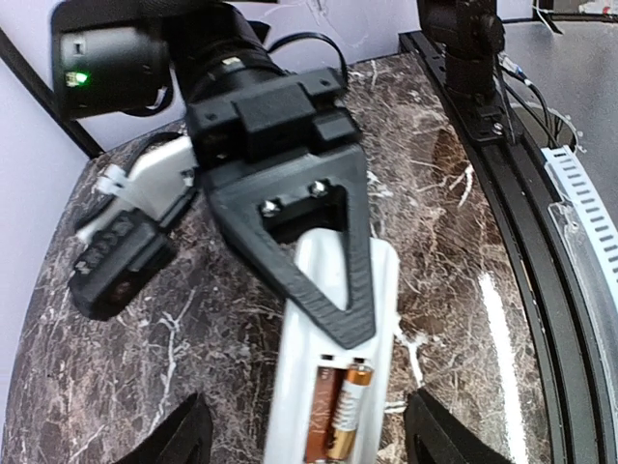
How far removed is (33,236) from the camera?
51.6cm

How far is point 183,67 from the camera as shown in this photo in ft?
0.52

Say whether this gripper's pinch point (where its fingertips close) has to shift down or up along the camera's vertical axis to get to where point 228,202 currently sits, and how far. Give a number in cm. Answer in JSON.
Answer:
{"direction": "up", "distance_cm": 6.5}

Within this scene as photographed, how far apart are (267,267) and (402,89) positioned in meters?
0.39

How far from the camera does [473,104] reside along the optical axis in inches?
13.48

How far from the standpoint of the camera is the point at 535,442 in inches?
6.55

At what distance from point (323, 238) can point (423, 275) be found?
0.541 ft

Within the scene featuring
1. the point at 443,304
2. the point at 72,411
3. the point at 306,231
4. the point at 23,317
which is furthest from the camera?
the point at 23,317

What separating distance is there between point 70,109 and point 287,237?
0.13 meters

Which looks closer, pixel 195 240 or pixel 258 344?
pixel 258 344

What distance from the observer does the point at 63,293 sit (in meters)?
0.42

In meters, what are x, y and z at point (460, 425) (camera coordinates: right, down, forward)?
(0.040, 0.048, 0.066)

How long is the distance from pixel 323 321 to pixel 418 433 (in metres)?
0.06

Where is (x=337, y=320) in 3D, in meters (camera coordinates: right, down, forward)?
(0.014, 0.034, 0.124)

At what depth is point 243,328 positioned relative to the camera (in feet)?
0.98

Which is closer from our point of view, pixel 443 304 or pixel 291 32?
pixel 443 304

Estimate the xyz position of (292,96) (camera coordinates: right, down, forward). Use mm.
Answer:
(-3, -50, 115)

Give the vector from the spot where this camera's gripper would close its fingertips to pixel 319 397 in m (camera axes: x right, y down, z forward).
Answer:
(0.005, 0.012, 0.029)

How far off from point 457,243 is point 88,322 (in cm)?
44.7

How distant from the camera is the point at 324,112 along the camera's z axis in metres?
0.13

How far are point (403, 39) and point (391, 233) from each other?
398mm

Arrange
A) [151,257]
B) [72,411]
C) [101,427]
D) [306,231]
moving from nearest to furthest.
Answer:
1. [151,257]
2. [306,231]
3. [101,427]
4. [72,411]

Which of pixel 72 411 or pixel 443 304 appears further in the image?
pixel 72 411

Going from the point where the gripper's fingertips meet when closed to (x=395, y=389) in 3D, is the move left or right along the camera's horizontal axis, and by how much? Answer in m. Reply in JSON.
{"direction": "right", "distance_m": 0.070}

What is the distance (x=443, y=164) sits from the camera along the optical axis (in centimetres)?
32.5

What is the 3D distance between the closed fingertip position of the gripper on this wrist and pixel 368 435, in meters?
0.05

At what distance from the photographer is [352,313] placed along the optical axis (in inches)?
4.95
